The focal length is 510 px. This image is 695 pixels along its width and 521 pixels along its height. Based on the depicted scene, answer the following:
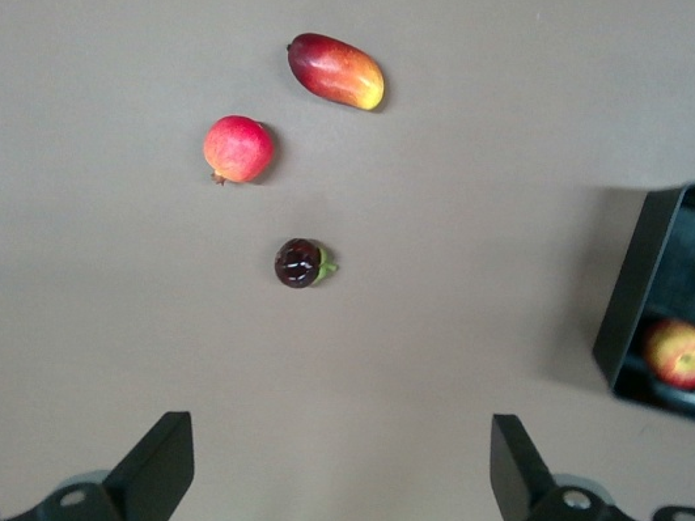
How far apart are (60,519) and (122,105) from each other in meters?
0.672

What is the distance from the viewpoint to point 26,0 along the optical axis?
2.212 feet

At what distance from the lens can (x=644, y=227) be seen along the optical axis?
1.824 ft

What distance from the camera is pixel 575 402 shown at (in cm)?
63.8

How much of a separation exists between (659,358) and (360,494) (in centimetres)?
42.6

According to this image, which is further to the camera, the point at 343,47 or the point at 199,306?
the point at 199,306

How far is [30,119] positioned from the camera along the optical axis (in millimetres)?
701

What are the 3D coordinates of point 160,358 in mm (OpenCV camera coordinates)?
(-262, 136, 727)

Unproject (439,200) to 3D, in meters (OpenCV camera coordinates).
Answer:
(0.114, -0.074, 0.624)

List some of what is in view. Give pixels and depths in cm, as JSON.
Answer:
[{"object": "box", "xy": [640, 284], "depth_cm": 52.2}, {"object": "apple", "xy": [682, 354], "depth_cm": 54.4}]

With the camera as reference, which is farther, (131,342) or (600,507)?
(131,342)

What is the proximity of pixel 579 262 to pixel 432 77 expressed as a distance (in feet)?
0.944

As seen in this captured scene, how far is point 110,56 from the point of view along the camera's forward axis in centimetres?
66.7

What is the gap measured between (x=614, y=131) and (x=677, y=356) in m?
0.267

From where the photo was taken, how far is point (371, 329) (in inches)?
26.28

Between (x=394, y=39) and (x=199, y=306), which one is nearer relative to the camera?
(x=394, y=39)

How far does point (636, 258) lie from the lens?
552 mm

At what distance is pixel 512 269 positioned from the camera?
62.3cm
